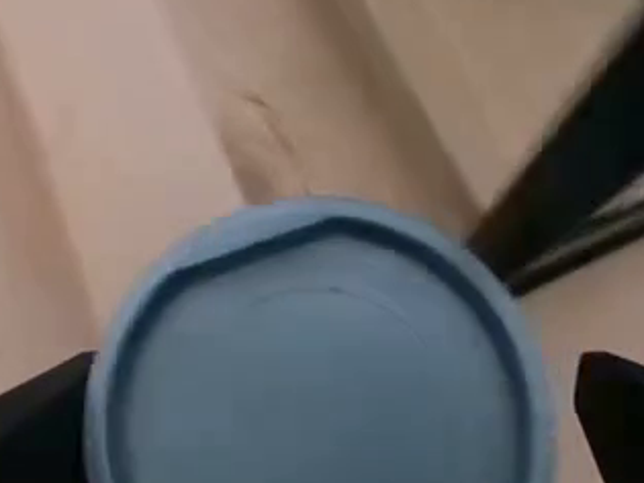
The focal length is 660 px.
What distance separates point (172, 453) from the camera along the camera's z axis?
0.294ft

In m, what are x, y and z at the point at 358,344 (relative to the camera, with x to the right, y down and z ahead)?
(0.005, 0.015, 0.095)

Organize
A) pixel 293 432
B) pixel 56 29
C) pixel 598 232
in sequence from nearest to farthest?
pixel 293 432
pixel 598 232
pixel 56 29

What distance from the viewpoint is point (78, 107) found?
168 millimetres

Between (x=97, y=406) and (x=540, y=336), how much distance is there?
0.326 ft

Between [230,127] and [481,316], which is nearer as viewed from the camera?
[481,316]

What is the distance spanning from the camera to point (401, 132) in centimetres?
16.5

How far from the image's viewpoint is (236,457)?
0.090m

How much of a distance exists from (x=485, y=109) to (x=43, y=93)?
11.3 centimetres

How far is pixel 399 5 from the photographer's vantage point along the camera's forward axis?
0.175m

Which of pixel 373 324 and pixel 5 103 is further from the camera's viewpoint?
pixel 5 103

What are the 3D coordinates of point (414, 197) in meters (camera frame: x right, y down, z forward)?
(0.022, -0.010, 0.160)

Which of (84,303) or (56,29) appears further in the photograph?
(56,29)

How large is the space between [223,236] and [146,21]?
4.10 inches

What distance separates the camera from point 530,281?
0.150 metres

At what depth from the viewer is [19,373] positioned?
14.9 centimetres

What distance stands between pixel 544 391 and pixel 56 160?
128 millimetres

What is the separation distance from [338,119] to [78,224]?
0.226 ft

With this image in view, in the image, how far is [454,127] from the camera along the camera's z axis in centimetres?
16.5

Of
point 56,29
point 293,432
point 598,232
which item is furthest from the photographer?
point 56,29

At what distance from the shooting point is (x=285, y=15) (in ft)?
0.573

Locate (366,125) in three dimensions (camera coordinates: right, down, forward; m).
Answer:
(0.011, -0.028, 0.166)

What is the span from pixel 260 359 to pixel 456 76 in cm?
10.4
